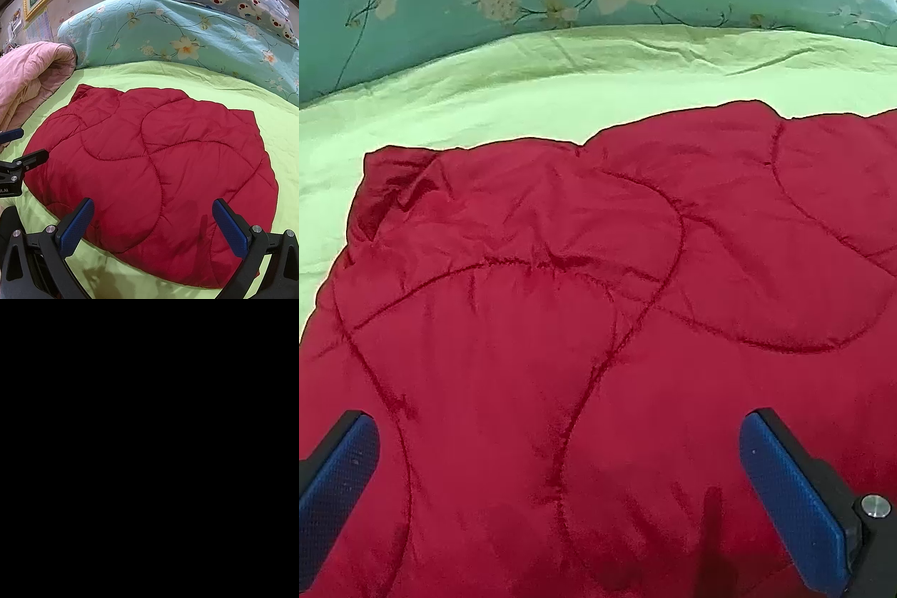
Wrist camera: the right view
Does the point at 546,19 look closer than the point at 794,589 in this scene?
No

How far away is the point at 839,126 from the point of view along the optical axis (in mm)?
266

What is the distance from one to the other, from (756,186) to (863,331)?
3.95 inches

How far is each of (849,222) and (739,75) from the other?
1.248 feet

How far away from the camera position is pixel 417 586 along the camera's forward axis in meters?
0.130

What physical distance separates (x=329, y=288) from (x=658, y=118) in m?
0.229

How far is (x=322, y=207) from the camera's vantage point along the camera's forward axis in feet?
1.217

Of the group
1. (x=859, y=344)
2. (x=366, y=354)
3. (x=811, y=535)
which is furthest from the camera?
(x=366, y=354)

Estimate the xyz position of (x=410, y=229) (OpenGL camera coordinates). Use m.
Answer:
(-0.105, 0.039, -0.230)

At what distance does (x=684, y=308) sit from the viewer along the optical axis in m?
0.176

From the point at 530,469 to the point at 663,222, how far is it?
0.429 ft

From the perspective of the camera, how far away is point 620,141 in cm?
26.9

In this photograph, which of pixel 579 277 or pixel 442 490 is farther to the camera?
pixel 579 277

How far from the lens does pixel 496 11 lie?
1.445ft

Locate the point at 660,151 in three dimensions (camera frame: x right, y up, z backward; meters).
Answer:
(0.038, 0.087, -0.251)

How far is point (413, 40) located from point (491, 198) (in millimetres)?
370

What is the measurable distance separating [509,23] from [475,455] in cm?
50.4

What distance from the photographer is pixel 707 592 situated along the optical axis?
0.129 metres

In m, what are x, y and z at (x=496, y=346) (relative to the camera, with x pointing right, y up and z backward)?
(-0.041, -0.019, -0.174)

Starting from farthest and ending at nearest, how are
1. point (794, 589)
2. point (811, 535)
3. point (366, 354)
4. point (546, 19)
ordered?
point (546, 19)
point (366, 354)
point (794, 589)
point (811, 535)

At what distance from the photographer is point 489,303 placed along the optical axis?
0.188m

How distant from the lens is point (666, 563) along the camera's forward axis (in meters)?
0.131

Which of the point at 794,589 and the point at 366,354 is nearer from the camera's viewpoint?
the point at 794,589
